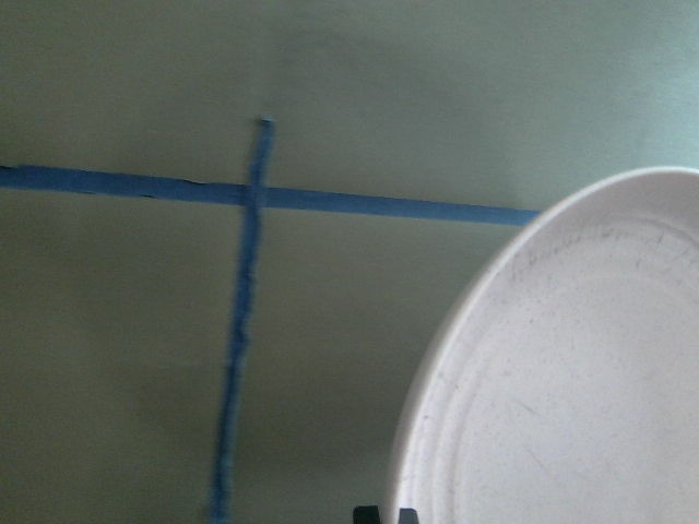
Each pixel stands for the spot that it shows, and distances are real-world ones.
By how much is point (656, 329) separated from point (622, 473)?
64 mm

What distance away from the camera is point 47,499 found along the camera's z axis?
0.714 feet

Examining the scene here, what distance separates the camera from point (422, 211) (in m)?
0.275

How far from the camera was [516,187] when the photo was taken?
29.7 centimetres

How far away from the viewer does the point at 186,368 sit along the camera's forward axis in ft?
0.775

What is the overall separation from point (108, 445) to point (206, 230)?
10.5cm

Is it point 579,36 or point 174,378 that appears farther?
point 579,36

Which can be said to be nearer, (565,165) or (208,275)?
(208,275)

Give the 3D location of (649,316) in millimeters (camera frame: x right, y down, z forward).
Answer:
(131, 22, 222)

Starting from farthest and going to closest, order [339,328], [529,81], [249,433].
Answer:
[529,81], [339,328], [249,433]

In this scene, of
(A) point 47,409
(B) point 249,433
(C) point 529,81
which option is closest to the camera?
(A) point 47,409

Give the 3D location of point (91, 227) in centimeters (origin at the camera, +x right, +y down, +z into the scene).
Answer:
(-11.1, -1.6, 21.7)

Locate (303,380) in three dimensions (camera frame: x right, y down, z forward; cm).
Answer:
(-2.4, 5.9, 26.0)

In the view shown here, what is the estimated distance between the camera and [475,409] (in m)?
0.190

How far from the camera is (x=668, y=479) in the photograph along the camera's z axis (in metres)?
0.223

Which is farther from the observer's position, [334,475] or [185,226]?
[334,475]

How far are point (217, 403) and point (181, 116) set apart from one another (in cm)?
13.6

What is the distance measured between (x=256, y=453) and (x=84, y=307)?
107 mm

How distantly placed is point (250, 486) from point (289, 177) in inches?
6.13

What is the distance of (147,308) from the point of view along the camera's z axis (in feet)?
0.747

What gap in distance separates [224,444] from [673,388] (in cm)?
20.9

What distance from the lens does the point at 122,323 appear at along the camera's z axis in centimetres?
22.4

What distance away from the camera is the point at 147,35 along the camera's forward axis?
220 mm
